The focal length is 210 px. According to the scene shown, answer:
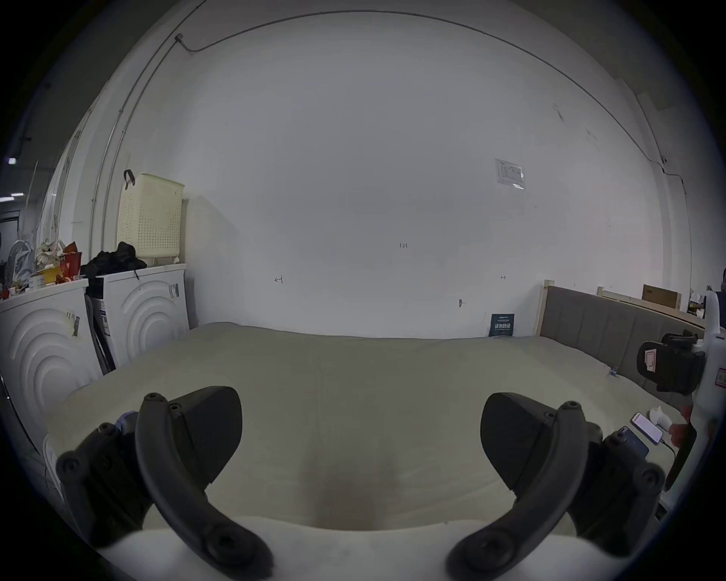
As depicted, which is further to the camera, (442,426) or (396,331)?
(396,331)

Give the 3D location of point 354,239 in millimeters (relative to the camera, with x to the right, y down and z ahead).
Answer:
(-47, -258, 1044)

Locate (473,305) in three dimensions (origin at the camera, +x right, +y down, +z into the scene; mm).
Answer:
(613, 78, 1094)

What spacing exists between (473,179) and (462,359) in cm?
94.2

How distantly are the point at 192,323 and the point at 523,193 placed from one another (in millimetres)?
2282

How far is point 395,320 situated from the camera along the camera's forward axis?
1.102 meters

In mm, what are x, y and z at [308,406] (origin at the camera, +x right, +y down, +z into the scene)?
(-144, 301, 500)

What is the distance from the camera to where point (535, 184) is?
0.971 m

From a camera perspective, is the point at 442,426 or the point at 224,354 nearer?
the point at 442,426

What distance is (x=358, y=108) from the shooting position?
91.2cm

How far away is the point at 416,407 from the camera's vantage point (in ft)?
1.684

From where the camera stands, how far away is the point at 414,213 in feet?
3.350

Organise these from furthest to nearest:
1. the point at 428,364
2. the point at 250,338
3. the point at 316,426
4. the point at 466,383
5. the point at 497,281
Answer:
the point at 497,281
the point at 250,338
the point at 428,364
the point at 466,383
the point at 316,426

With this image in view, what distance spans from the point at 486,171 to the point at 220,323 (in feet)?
5.861

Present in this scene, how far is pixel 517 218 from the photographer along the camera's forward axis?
1.015 m

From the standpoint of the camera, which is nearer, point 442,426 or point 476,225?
point 442,426

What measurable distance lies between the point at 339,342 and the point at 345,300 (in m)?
0.224

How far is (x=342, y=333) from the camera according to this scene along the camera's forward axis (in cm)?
111.2

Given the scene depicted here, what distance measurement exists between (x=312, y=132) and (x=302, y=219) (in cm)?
50.8

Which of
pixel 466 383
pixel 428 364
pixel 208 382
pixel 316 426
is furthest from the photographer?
pixel 428 364

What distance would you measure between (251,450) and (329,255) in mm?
896

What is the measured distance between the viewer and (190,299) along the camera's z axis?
1.105 m

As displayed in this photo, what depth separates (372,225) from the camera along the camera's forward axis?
40.61 inches
